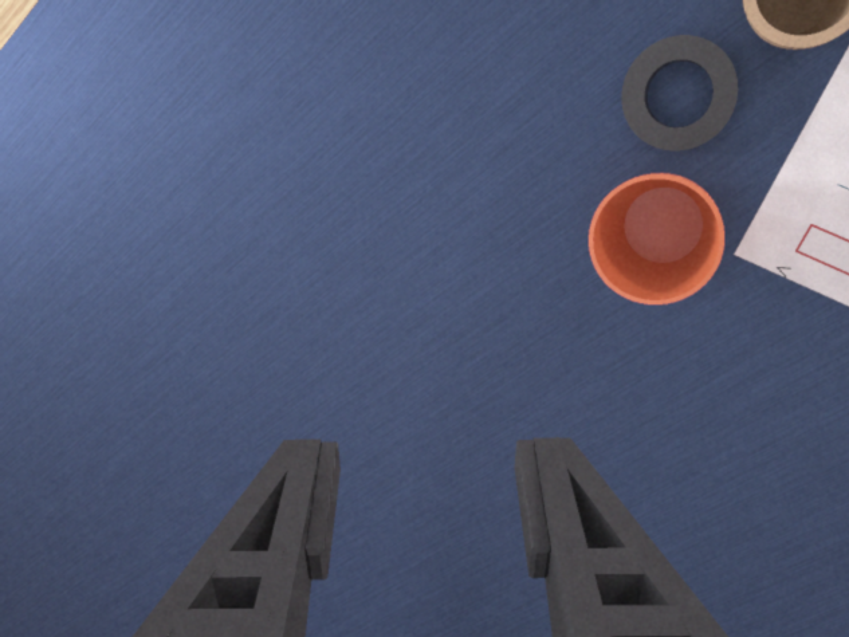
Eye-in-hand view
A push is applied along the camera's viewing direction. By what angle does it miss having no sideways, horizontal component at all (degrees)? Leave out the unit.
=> 24
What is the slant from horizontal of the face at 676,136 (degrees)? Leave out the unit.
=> 0
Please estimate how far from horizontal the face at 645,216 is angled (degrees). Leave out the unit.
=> 0
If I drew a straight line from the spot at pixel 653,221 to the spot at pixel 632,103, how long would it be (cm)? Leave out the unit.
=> 6.3
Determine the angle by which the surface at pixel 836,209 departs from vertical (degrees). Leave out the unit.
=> 90
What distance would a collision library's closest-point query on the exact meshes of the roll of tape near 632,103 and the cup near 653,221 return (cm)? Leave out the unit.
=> 1.3
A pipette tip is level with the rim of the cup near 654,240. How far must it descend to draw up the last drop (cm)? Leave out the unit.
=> 5.5
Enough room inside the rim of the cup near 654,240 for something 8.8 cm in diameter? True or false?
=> False.
